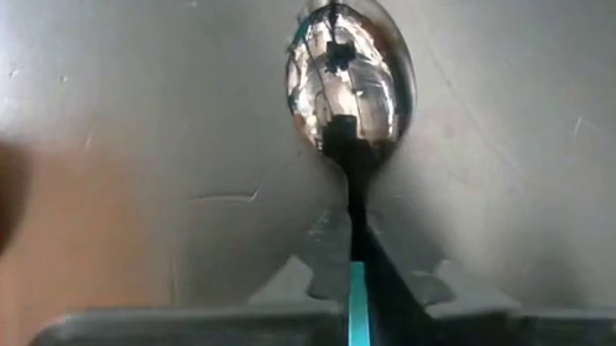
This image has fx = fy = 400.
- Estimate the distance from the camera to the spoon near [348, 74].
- about 0.098 m
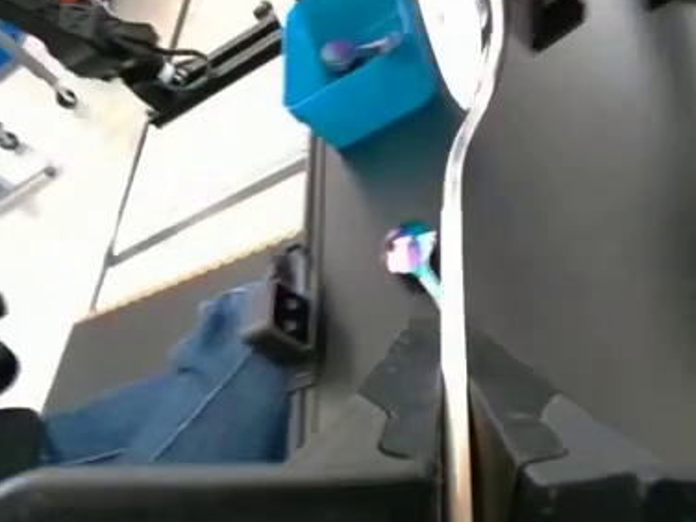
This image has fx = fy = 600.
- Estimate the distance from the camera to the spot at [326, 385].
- about 0.417 m
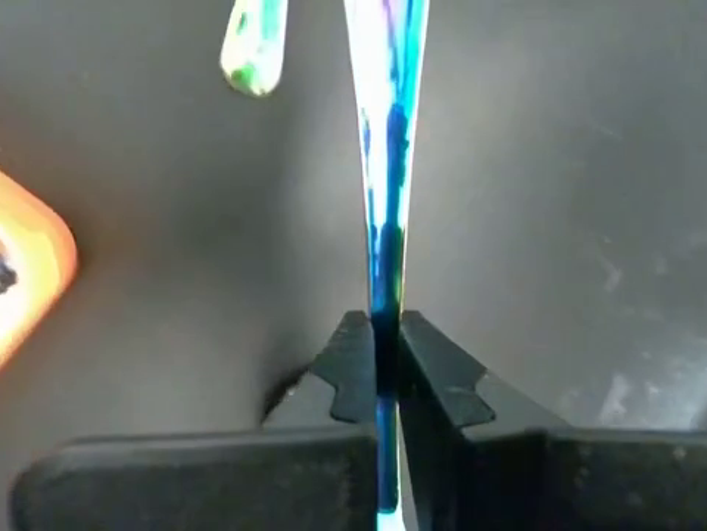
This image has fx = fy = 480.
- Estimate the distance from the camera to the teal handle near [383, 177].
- about 0.088 m
